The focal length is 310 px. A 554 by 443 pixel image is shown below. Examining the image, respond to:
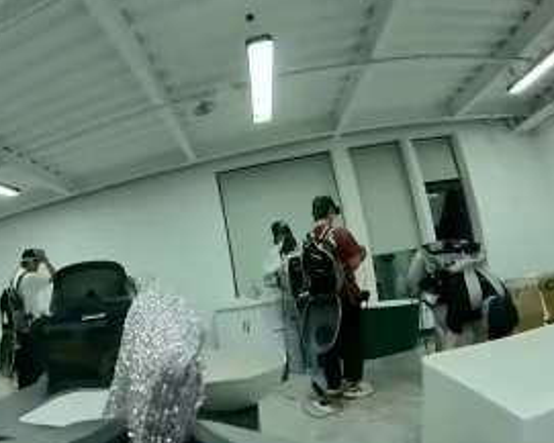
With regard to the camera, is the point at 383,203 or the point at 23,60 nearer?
the point at 23,60

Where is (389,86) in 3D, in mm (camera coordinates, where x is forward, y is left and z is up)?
(3669, -1345, 1536)

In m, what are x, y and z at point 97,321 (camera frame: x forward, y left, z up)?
(0.939, 0.634, -0.361)

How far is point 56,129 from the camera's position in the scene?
2.65 m

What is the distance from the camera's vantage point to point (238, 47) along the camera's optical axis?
2.52m

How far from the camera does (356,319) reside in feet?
7.99

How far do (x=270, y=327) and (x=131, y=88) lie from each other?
2872mm

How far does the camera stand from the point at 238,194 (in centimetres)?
428.4

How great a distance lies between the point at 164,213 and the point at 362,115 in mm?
2966

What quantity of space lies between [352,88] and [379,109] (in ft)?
3.14

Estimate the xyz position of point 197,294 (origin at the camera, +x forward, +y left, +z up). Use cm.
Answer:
(388.0, 100.8, -96.0)

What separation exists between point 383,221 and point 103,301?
3.96 m

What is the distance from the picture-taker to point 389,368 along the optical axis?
2.98m

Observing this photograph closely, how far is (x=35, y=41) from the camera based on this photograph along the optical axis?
1.60 m

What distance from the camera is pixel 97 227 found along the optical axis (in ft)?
12.82

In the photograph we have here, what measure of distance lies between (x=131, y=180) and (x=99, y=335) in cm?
362.8

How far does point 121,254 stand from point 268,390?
387.1 cm

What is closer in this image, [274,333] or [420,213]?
[274,333]

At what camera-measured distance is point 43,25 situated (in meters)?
1.52

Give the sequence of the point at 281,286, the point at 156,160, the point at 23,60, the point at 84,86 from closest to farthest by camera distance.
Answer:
the point at 23,60, the point at 84,86, the point at 281,286, the point at 156,160

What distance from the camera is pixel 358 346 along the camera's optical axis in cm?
244.4

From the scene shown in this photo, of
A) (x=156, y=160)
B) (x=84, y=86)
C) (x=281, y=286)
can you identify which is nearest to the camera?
(x=84, y=86)

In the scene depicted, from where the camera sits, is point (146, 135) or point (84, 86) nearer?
point (84, 86)
